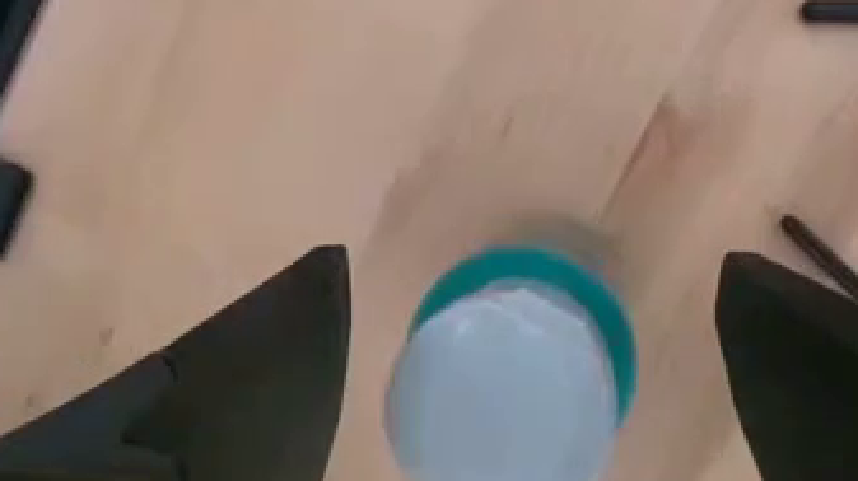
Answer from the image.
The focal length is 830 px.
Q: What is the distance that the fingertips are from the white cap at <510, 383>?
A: Distance is 1.6 centimeters.
